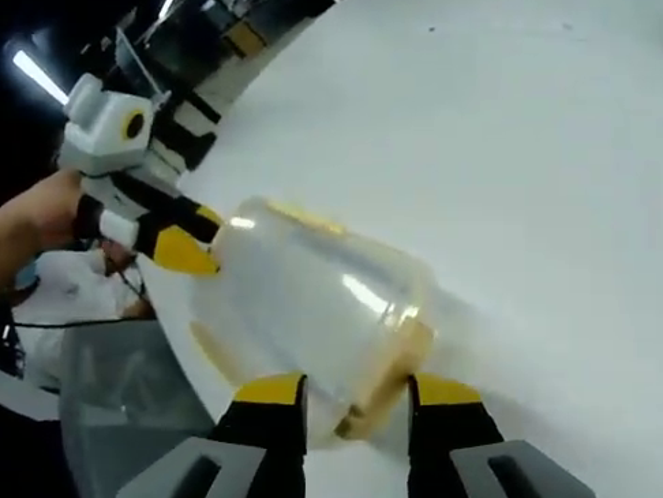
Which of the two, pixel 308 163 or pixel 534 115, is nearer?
pixel 534 115

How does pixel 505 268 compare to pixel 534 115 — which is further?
pixel 534 115

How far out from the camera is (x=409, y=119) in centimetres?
27.6

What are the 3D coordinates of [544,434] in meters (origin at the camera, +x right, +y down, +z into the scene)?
(0.122, 0.112, 0.109)

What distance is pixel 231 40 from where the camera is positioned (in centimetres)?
355.3

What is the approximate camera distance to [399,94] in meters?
0.30

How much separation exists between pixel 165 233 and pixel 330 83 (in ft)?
1.18

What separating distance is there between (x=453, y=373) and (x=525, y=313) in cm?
6.0

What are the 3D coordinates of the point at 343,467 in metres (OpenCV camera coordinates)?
(0.005, 0.161, 0.169)

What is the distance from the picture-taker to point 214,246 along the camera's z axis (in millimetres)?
212

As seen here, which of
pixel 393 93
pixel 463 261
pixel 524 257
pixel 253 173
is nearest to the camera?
pixel 524 257

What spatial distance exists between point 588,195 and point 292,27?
4.98 m

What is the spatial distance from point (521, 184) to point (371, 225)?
130 millimetres

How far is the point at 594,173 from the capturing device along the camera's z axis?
0.478 ft

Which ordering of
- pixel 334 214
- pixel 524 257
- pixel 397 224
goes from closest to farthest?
pixel 524 257, pixel 397 224, pixel 334 214

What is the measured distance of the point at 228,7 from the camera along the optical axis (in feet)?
10.47

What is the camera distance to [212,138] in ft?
1.88

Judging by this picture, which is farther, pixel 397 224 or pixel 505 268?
pixel 397 224

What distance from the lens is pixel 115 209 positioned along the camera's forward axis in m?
0.17

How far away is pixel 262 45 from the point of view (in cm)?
372.6

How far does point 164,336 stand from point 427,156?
443mm

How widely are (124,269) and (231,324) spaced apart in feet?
3.20

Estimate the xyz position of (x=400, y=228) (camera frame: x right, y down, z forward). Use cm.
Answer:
(5.5, -1.6, 22.9)
